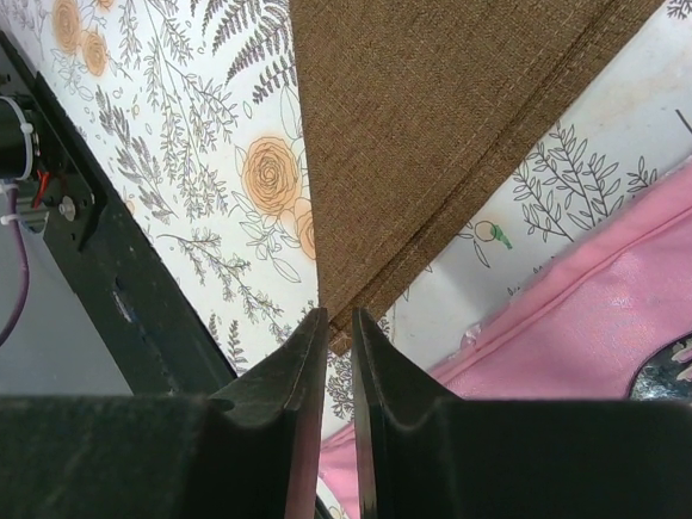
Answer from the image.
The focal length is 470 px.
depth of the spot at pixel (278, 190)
About 0.236 m.
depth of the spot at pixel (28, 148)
About 0.355 m.
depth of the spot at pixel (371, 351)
About 0.104 m.
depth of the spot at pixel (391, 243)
About 0.197 m.
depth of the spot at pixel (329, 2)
About 0.192 m.
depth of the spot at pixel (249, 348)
About 0.275 m.
